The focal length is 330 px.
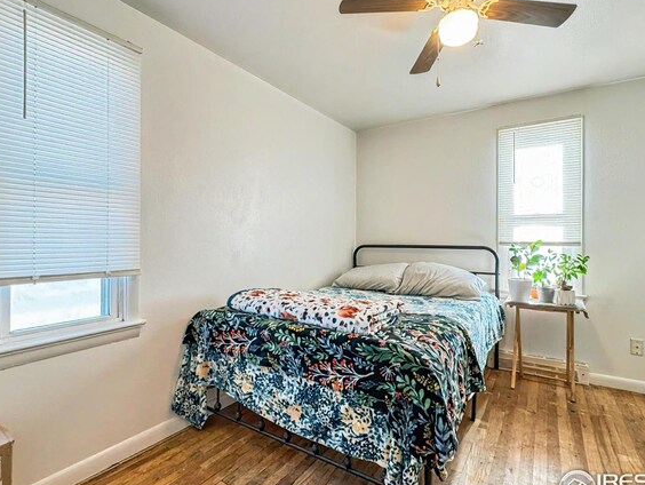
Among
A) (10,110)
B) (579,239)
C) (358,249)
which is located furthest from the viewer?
(358,249)

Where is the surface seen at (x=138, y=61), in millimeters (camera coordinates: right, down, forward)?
(-992, -984, 1811)

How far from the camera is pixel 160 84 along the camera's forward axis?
1938mm

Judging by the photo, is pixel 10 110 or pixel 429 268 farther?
pixel 429 268

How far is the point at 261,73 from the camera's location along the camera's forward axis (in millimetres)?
2495

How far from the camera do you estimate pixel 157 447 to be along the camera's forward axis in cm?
189

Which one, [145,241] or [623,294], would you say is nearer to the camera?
[145,241]

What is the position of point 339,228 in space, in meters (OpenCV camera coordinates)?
(0.19, -0.16, 3.58)

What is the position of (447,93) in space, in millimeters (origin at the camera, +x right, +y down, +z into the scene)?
(1085, -1290, 2786)

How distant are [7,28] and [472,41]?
92.8 inches

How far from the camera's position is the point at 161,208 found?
1947 millimetres

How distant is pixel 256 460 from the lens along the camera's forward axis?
1789mm

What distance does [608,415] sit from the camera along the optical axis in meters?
2.16

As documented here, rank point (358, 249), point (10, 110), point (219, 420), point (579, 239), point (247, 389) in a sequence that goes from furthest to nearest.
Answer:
point (358, 249)
point (579, 239)
point (219, 420)
point (247, 389)
point (10, 110)

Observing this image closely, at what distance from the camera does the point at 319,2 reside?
1723 mm

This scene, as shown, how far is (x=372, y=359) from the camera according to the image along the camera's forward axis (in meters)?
1.33

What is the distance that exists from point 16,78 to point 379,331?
1.89 m

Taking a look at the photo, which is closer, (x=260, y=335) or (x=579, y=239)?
(x=260, y=335)

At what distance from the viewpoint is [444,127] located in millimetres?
3301

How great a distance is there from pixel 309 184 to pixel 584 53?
7.38ft

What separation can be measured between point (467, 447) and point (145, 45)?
115 inches

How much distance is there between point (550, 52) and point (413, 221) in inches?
70.8

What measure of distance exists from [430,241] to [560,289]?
120cm
